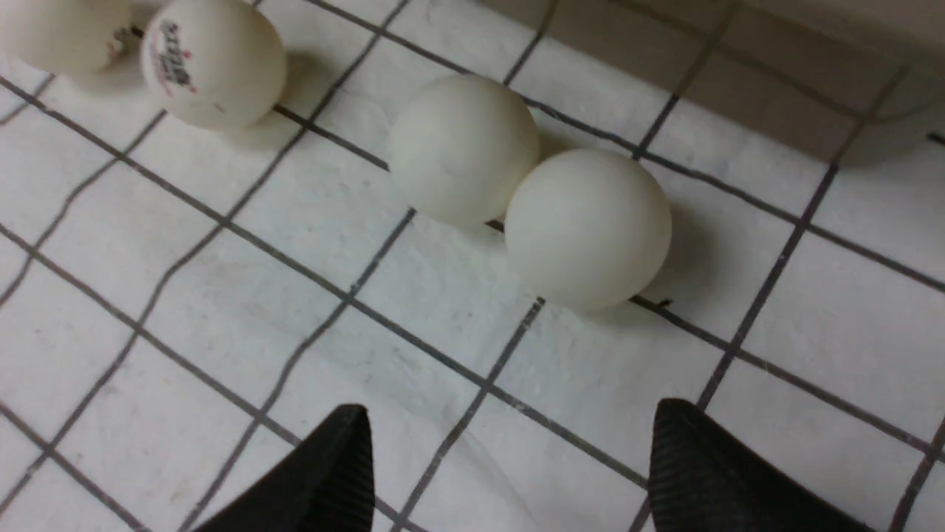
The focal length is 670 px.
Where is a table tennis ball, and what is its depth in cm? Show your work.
Pixel: (464, 131)
Opposite edges: (418, 211), (503, 86)
Apparent span = √((503 − 418)² + (211 − 86)²) = 151 px
Real span ≈ 3.8 cm
Depth = focal length × real span ÷ apparent span = 670 × 3.8 ÷ 151 = 16.9 cm
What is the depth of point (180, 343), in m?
0.190
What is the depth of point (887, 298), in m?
0.167
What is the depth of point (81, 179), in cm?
21.7
